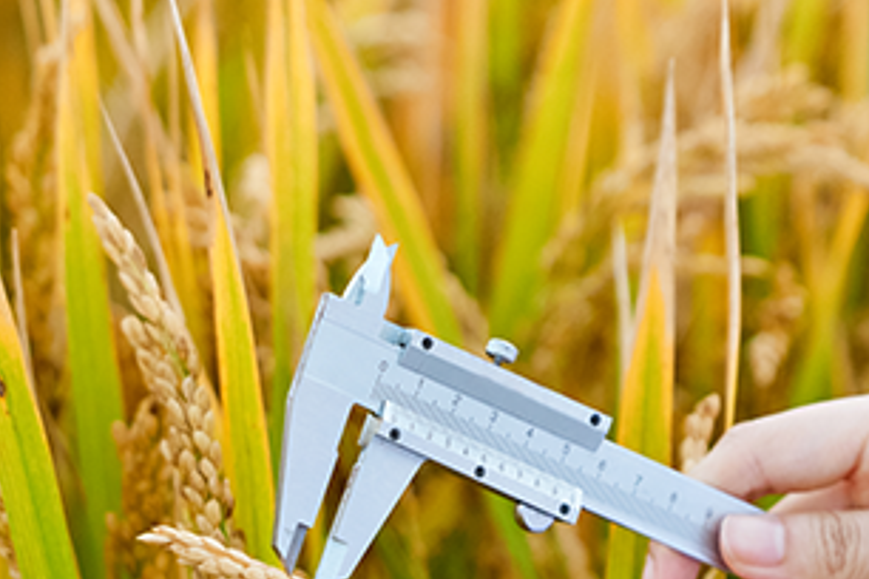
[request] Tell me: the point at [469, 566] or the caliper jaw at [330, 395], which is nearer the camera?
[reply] Going with the caliper jaw at [330, 395].
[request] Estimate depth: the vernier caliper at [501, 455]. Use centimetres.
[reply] 41.8 cm, roughly.
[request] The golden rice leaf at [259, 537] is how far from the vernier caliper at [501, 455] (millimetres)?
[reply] Roughly 68 mm.
